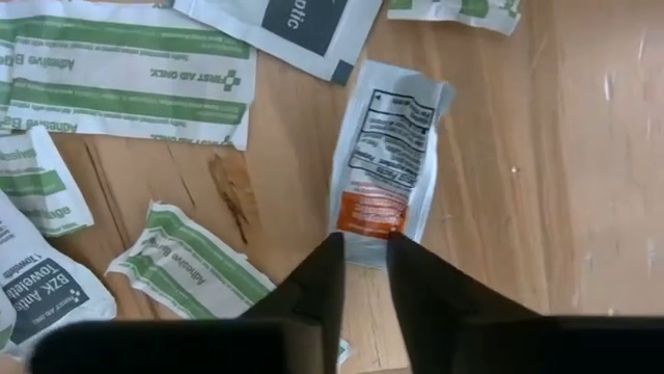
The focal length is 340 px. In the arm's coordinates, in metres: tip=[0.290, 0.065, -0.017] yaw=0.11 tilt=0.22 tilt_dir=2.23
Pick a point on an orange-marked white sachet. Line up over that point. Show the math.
Orange-marked white sachet: pixel (386, 156)
Going straight down, the gripper lands at: (370, 243)
Offset right in the picture ≈ 0.004 m
Offset up in the picture ≈ 0.029 m
Picture right, in the arm's axes = (cos(yaw), sin(yaw)) = (cos(0.11), sin(0.11)) = (0.994, 0.110)
Picture up, in the arm's axes = (-sin(yaw), cos(yaw)) = (-0.110, 0.994)
Move = offset right × picture right + offset up × picture up = 0.004 × (0.994, 0.110) + 0.029 × (-0.110, 0.994) = (0.001, 0.029) m
New position = tip + move = (0.290, 0.065) + (0.001, 0.029) = (0.291, 0.094) m
Length of the move = √(0.001² + 0.029²) = 0.029 m
Lined up before moving (within 0.02 m)? 0.029 ≥ 0.02, so no
